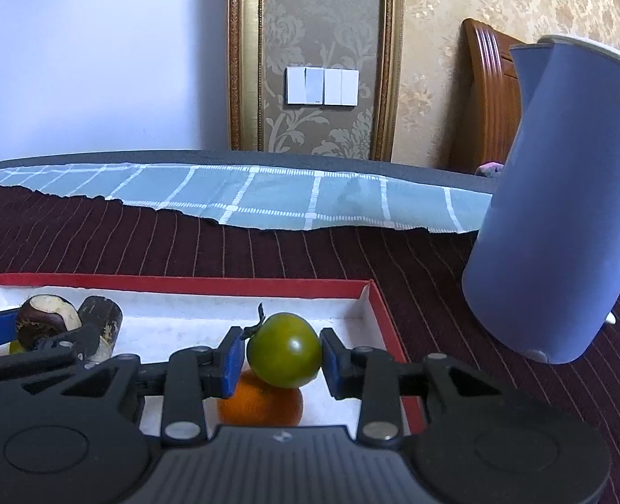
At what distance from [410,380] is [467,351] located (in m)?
0.158

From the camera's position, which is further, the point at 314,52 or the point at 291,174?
the point at 314,52

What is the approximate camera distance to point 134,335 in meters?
0.204

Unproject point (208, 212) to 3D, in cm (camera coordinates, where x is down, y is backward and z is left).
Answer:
(-4.4, -36.1, 11.2)

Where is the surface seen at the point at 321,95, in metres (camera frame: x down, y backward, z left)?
(-0.358, -0.716, -0.031)

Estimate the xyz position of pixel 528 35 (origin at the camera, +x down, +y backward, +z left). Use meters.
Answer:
(-0.699, -0.760, -0.737)

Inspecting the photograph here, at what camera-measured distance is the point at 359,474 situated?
0.152ft

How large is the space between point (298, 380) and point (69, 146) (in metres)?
0.940

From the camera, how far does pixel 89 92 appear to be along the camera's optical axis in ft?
2.165

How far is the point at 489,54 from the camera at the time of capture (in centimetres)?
70.3

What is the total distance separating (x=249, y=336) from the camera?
13.3 centimetres

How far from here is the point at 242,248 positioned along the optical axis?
30.1cm

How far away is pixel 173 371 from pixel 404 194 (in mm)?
387

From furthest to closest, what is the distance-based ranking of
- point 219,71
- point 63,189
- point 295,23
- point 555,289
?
point 219,71 → point 295,23 → point 63,189 → point 555,289

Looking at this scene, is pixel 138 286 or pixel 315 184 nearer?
pixel 138 286

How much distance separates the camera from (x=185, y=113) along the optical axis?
75.9 cm

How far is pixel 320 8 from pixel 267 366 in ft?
2.509

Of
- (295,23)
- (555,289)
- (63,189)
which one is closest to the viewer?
(555,289)

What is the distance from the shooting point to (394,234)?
0.331 m

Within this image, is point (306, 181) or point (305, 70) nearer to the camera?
point (306, 181)

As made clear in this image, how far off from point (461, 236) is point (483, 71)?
25.98 inches

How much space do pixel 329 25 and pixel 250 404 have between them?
76.6 cm

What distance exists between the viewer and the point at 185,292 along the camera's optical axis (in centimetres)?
21.4
